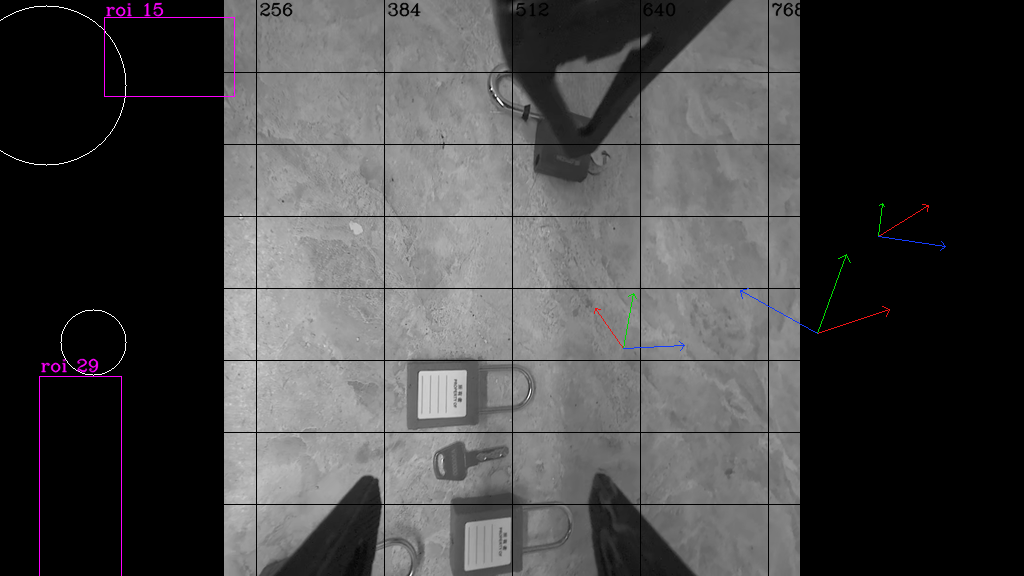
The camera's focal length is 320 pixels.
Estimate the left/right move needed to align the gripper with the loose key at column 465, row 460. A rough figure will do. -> 5mm to the left, approximately.
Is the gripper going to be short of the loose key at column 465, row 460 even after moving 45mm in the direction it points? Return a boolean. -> True
